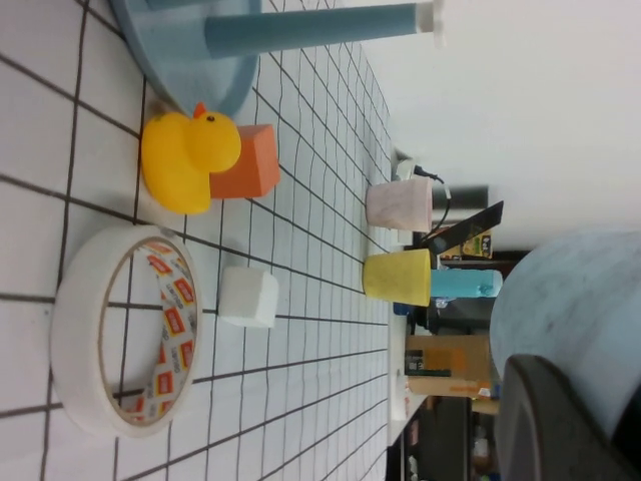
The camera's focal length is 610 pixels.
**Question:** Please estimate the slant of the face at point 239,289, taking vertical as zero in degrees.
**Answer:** 12 degrees

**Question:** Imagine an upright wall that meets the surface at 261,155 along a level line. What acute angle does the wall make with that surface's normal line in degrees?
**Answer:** 2 degrees

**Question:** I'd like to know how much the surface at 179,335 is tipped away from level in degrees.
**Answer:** 87 degrees

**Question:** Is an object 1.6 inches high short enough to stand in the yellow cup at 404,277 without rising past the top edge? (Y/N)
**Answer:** Y

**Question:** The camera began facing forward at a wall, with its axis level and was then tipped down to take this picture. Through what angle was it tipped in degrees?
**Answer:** 15 degrees

